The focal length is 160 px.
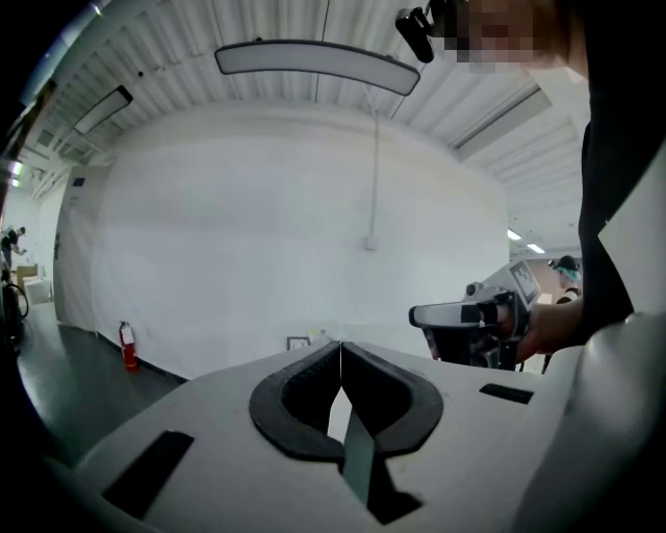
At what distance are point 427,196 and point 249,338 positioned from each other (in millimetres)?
1714

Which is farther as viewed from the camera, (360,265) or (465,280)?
(465,280)

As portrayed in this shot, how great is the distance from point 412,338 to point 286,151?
1.694 metres

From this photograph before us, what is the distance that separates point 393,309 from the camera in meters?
1.090

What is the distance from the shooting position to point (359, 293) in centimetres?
104.1

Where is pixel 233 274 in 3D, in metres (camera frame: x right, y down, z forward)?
(-0.640, 0.054, 0.889)

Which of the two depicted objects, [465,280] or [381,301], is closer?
[381,301]

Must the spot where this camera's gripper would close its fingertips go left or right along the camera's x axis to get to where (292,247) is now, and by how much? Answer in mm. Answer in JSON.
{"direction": "left", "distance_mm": 275}

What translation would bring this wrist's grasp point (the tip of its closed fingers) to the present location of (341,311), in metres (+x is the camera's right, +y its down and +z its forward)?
(0.032, 0.252, 0.909)

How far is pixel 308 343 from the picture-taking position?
0.692 metres

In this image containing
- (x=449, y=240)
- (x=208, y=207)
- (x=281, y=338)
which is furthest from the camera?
(x=449, y=240)

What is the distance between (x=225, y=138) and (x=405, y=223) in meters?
1.525

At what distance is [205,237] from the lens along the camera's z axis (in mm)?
851

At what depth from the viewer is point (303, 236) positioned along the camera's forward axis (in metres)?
0.972

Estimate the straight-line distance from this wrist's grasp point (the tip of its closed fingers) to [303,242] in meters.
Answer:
0.911

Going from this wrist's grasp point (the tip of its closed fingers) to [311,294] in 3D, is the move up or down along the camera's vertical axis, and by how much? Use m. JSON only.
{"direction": "down", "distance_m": 0.126}

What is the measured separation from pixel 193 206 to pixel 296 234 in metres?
0.772

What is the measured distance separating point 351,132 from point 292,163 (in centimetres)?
55.4

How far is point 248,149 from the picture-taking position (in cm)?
89.6

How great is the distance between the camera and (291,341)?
0.682m

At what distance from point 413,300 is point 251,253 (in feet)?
3.897

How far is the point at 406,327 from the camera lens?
3.647 ft

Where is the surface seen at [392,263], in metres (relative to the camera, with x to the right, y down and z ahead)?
(0.405, -0.013, 1.087)

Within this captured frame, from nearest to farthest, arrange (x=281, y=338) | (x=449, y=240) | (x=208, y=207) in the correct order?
(x=281, y=338) < (x=208, y=207) < (x=449, y=240)

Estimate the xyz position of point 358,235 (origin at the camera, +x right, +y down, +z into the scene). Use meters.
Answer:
(0.152, -0.201, 1.040)

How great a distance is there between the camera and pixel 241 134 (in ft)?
2.895
